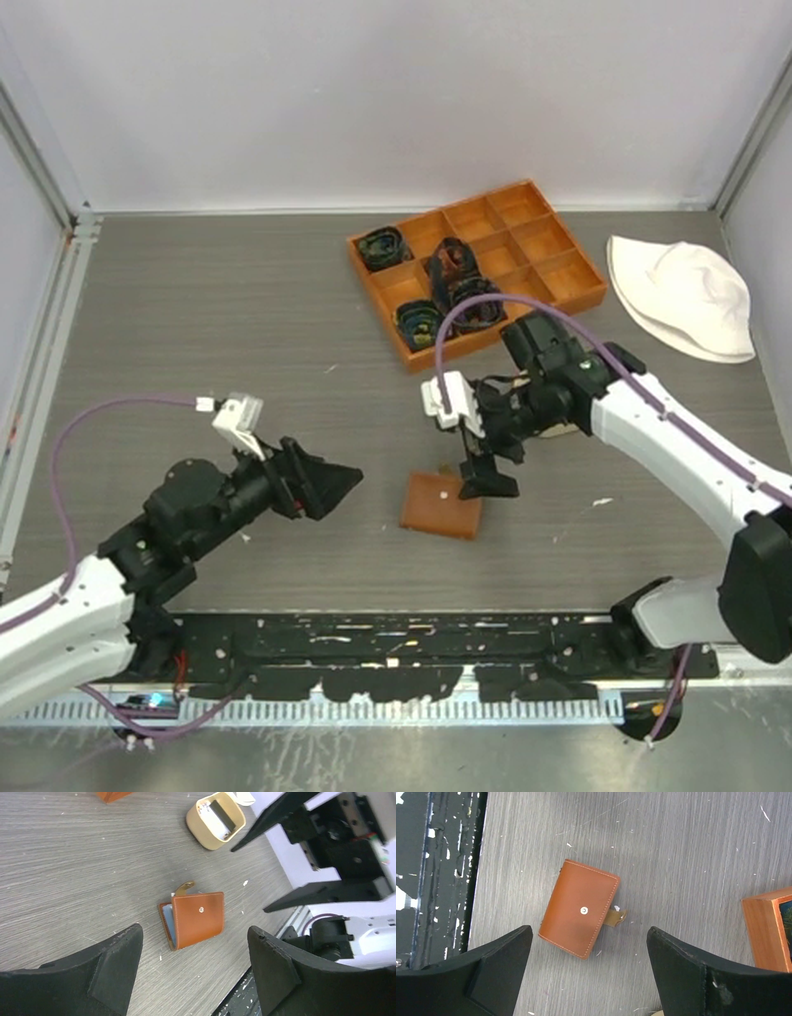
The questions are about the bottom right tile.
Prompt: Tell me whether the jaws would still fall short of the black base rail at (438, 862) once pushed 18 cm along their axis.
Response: no

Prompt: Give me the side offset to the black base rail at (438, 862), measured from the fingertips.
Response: left by 0.198 m

